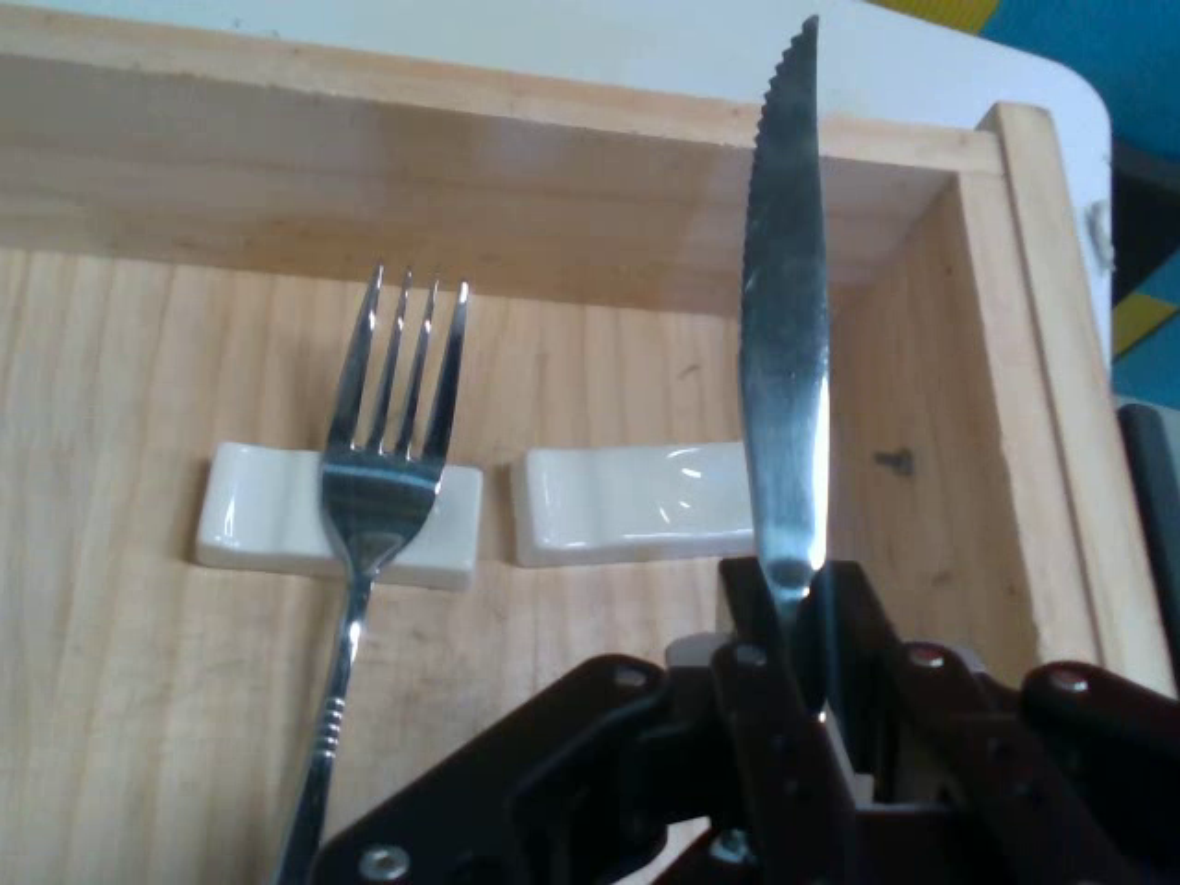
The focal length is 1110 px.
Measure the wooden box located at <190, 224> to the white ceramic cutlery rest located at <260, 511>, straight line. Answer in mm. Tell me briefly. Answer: That's roughly 88 mm.
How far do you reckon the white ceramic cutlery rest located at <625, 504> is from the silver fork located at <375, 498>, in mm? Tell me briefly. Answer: About 72 mm apart.
